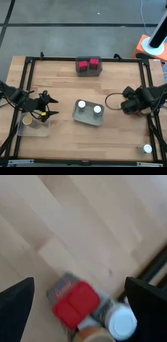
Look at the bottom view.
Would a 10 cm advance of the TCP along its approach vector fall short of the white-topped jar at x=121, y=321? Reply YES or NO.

NO

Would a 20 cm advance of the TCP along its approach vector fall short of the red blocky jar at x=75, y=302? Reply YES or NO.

NO

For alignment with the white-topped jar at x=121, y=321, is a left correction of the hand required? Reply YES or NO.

NO

